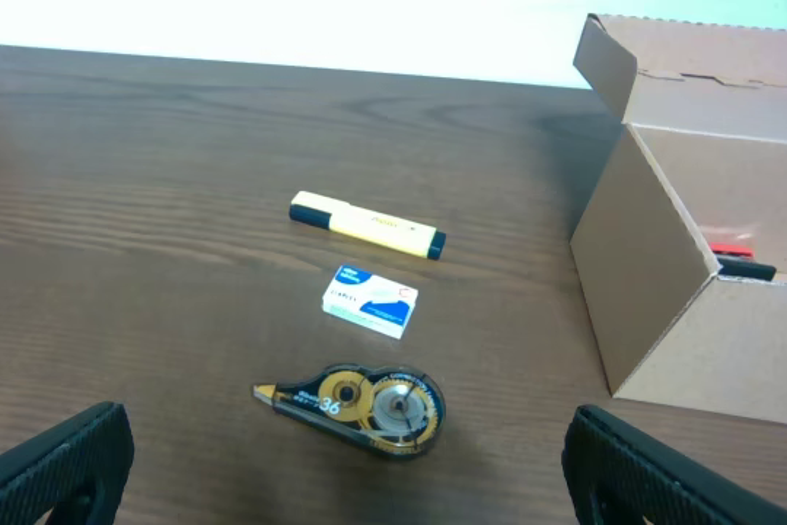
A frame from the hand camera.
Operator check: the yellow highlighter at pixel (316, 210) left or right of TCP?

The answer is left.

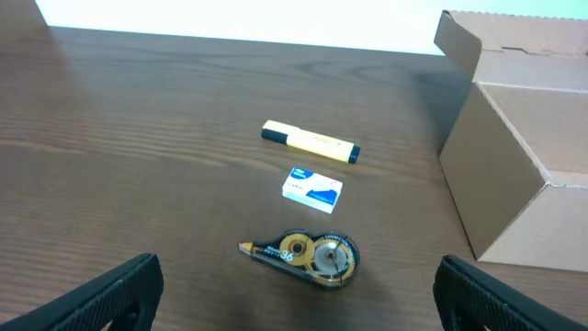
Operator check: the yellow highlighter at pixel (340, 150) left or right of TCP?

The answer is right.

